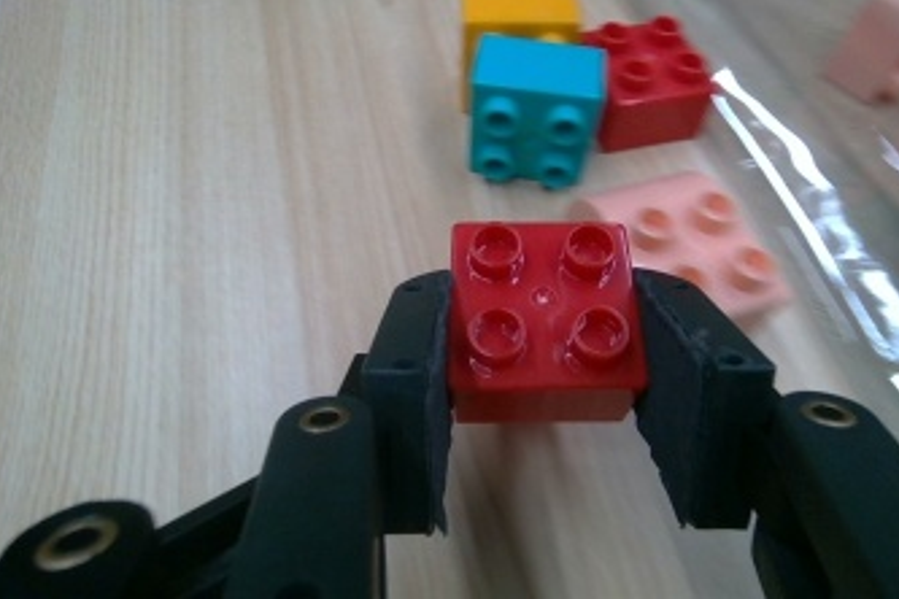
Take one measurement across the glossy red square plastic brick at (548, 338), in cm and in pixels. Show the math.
Real span ≈ 3.4 cm
Opposite edges: (548, 222), (548, 419)
Span in pixels = 419 − 222 = 197 px
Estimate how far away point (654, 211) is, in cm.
13.3
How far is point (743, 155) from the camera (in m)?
0.173
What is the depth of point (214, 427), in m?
0.124
